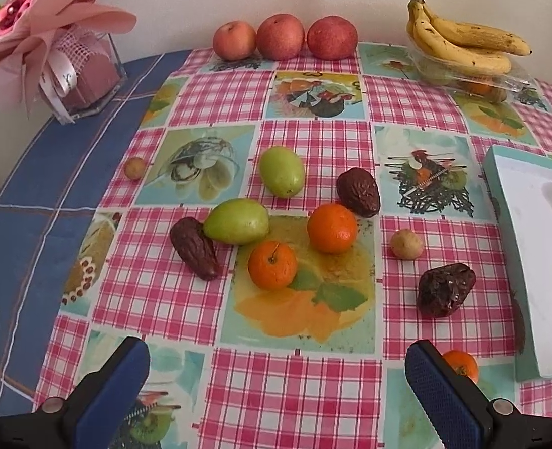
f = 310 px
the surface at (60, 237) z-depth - 28.6 cm
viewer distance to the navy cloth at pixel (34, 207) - 32.3 cm
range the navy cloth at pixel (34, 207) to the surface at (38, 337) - 19.3 cm
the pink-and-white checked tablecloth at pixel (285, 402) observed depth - 18.2 cm
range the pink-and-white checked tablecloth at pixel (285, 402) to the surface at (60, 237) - 29.1 cm
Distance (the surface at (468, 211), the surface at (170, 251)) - 27.8 cm
